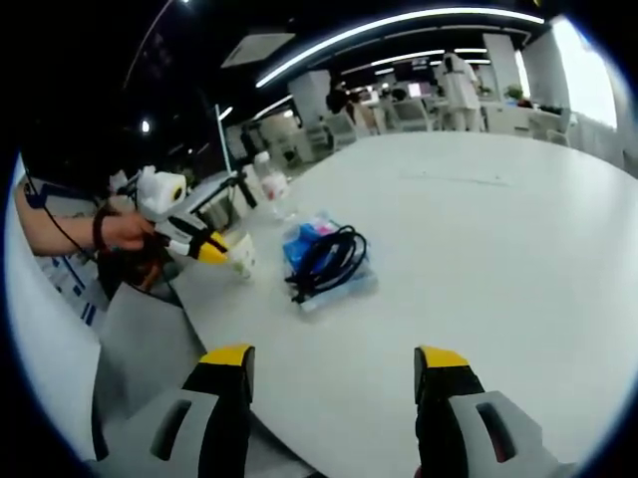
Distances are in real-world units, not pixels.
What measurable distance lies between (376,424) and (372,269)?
0.206 meters

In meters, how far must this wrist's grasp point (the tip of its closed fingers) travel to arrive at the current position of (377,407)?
0.102

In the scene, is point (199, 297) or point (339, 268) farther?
point (199, 297)

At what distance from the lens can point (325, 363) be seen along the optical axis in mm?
206

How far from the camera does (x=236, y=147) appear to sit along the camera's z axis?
13.874ft

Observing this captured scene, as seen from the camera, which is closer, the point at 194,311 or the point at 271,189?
the point at 194,311

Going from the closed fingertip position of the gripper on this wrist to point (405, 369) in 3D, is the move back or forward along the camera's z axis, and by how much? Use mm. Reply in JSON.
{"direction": "forward", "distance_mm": 44}

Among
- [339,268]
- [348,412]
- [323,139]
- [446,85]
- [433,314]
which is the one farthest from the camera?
[323,139]

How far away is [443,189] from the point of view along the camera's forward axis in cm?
39.5

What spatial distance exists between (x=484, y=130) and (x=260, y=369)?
3300 mm

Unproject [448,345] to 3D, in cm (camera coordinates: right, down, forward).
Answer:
(12.2, 9.9, 17.3)

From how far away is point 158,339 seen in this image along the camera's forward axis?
0.263 meters

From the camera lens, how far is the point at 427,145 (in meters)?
0.663

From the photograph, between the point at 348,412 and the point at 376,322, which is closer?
the point at 348,412

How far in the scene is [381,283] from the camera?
10.62 inches

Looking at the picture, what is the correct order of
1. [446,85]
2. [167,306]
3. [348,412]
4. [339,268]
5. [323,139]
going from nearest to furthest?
[348,412] < [339,268] < [167,306] < [446,85] < [323,139]

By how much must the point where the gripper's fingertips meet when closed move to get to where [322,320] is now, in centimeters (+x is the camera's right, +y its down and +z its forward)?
(-1.8, 3.6, 12.8)

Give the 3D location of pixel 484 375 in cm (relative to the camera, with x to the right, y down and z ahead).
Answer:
(14.8, 12.1, 12.9)

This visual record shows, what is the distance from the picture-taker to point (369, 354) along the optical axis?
0.655ft

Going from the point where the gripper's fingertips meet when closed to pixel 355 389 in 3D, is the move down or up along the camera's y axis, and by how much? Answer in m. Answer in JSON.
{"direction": "down", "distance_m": 0.085}

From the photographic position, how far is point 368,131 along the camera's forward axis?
96.16 inches

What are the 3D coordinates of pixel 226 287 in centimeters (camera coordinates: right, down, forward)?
(-20.3, 8.0, 38.4)

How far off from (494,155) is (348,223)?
533 mm

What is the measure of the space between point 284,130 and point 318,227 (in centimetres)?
484.7

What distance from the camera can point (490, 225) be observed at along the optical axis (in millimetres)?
269

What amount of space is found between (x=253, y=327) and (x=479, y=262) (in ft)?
1.090

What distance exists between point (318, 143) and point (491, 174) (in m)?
3.735
